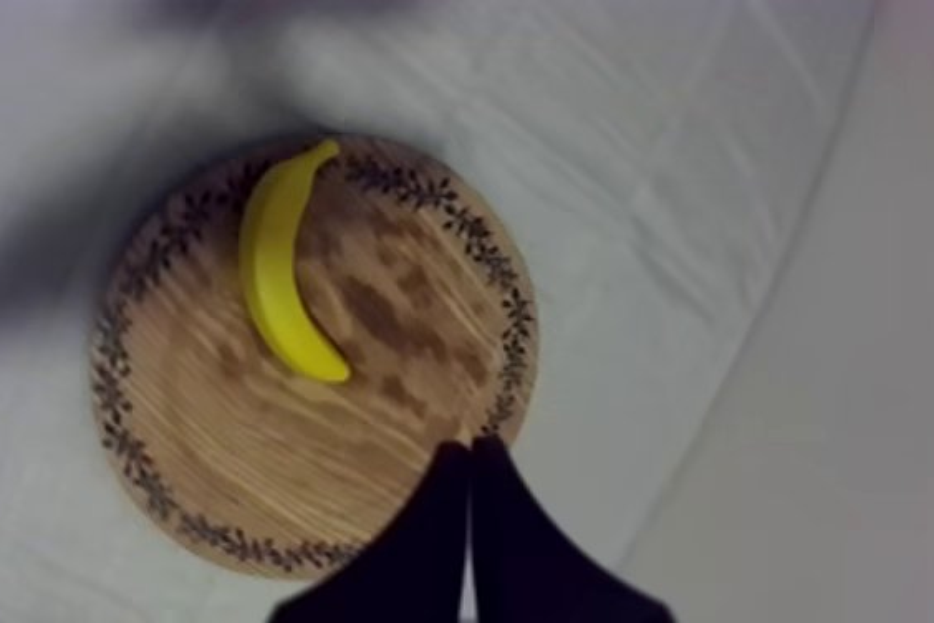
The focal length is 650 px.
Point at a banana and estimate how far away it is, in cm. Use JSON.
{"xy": [293, 337], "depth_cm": 34.8}
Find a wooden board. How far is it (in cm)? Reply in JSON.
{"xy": [270, 459], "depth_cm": 39.3}
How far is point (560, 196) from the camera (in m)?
0.453
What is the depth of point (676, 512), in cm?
58.3
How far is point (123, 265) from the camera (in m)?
0.315
